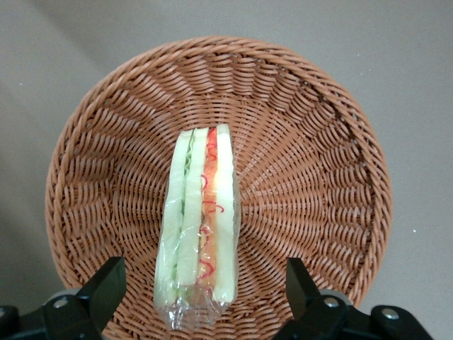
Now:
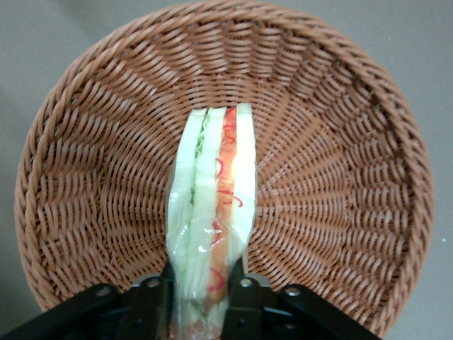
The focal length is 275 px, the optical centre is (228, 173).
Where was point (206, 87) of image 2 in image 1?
[197, 106]
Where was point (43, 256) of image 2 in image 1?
[69, 251]
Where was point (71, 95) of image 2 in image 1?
[85, 121]
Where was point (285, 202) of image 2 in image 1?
[267, 201]
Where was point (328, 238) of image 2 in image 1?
[308, 231]
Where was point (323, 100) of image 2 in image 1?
[298, 113]
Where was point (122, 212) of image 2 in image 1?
[131, 214]
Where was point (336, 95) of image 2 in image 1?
[307, 109]
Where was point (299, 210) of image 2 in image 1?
[280, 208]
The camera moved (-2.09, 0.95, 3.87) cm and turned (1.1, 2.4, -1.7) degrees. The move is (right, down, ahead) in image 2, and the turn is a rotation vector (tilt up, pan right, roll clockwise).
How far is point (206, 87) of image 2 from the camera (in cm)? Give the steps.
In image 1: (197, 106)
Lens distortion: small
With the camera's turn undone = (197, 106) rotated by (-1.1, -2.4, 1.7) degrees = (187, 110)
Disparity in y = 110 - 87 = 23 px
Pixels from centre = 110 - 173 = -63 px
Depth = (focal length * move down - pixels from centre * move ahead) / disparity = (275 * 0.95 - (-63) * 3.87) / 23 = (261.25 - (-243.81)) / 23 = 505.06 / 23 = 22.0 cm
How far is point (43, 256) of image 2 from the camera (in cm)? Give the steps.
In image 1: (69, 251)
Lens distortion: small
With the camera's turn undone = (69, 251) rotated by (-1.1, -2.4, 1.7) degrees = (50, 254)
Disparity in x = 50 - 43 = 7 px, too small to triangulate
Estimated depth ≈ 19.4 cm
